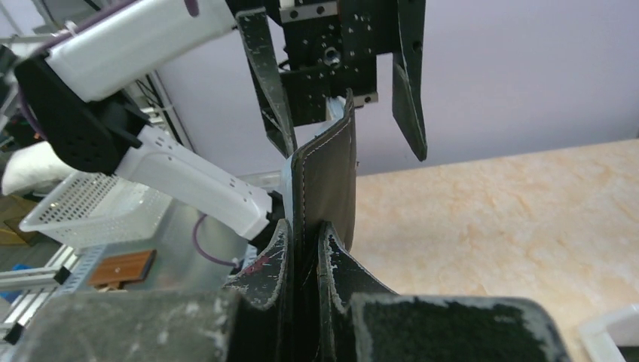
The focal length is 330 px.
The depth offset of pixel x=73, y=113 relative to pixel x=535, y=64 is -309 mm.
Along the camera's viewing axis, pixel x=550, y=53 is 621 mm out.
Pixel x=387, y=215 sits 633 mm from the camera.
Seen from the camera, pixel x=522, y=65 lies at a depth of 636 mm.
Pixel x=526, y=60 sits 630 mm from the camera.
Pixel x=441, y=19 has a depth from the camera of 595 mm.
